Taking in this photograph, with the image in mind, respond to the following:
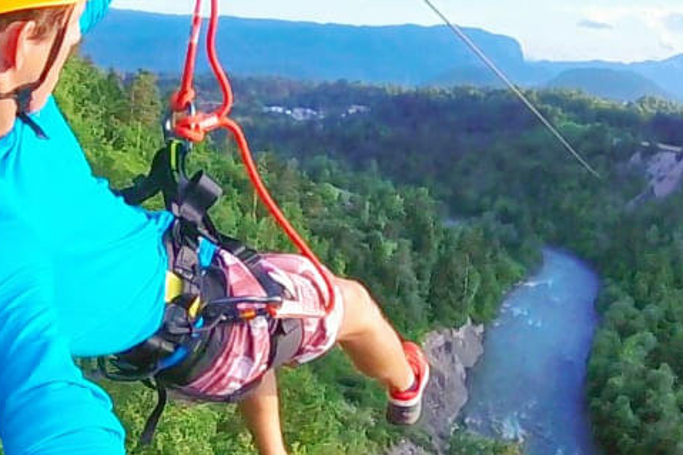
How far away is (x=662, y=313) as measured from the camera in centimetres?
3177

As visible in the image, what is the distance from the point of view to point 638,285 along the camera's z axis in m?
35.1

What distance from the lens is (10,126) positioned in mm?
1200

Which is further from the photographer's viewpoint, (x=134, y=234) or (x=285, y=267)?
(x=285, y=267)

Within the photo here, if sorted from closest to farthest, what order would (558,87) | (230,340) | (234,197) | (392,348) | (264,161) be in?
1. (230,340)
2. (392,348)
3. (234,197)
4. (264,161)
5. (558,87)

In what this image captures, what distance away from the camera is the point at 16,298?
100 centimetres

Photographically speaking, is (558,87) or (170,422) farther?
(558,87)

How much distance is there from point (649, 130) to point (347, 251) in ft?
80.3

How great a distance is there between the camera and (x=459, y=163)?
4954 centimetres

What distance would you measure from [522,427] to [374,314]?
26.4 metres

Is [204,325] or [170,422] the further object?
[170,422]

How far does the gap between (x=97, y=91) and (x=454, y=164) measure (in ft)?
92.9

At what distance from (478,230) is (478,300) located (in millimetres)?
6553

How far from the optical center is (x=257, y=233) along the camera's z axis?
67.8 feet

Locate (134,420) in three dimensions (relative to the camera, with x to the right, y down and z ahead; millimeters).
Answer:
(-2289, 2123, 9776)

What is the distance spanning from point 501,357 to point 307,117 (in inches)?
1325

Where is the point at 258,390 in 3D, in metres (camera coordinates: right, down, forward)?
(-0.22, 0.42, 2.30)

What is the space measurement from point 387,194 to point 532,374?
489 inches

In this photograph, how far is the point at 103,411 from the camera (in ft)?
3.22

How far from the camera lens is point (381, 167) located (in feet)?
168

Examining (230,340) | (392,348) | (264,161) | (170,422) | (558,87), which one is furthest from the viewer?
(558,87)

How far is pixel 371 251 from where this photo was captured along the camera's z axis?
2988 cm

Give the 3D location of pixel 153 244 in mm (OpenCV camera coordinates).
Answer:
(-334, 30, 1560)
